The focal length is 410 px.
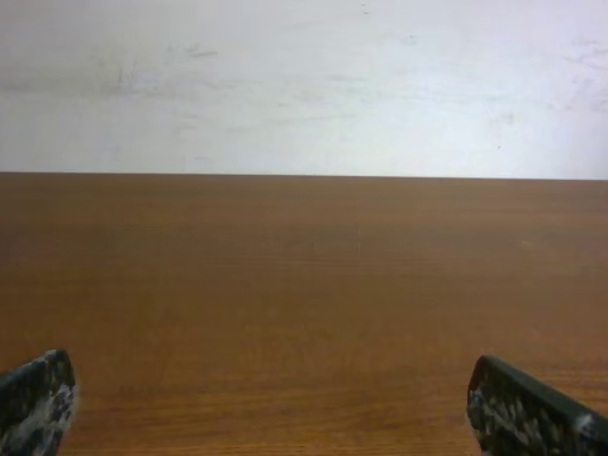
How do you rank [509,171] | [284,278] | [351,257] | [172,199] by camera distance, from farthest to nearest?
[509,171] > [172,199] > [351,257] > [284,278]

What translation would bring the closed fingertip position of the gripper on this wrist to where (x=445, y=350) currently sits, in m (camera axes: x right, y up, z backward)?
(0.122, -0.067, -0.249)

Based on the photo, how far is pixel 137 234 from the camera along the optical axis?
0.454 metres

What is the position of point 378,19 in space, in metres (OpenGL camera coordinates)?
(0.095, 0.271, -0.539)

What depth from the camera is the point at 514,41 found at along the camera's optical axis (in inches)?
22.67

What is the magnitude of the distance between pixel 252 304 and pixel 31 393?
11.82 inches

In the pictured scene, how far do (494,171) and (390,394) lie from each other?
49.3cm

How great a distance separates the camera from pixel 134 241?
0.443 meters

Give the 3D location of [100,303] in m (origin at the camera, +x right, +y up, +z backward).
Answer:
(-0.182, -0.067, -0.355)

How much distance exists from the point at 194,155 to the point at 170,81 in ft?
0.350

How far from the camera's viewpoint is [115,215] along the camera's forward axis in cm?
48.6

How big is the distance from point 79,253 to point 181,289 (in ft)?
0.419

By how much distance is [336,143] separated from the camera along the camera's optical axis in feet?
2.024

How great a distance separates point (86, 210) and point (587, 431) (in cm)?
53.2

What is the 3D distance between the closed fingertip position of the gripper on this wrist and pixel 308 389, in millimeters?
219

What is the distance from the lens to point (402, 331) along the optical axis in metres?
0.359

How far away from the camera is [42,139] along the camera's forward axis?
0.557m

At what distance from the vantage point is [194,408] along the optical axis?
27.5cm

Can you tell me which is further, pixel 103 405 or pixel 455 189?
pixel 455 189

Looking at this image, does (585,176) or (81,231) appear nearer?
(81,231)

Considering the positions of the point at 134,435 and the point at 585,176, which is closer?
the point at 134,435

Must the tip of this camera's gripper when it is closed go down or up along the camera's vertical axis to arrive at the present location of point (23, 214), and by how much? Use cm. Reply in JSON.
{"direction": "up", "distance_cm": 5.0}

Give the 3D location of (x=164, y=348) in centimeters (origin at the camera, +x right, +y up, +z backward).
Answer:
(-11.1, -9.5, -31.8)

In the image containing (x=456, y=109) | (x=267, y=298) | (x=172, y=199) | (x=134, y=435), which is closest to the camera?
(x=134, y=435)

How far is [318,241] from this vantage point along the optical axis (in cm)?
47.4

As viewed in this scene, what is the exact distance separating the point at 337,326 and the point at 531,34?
497mm

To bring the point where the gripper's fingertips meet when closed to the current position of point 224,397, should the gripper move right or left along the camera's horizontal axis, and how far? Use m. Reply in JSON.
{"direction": "left", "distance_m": 0.049}
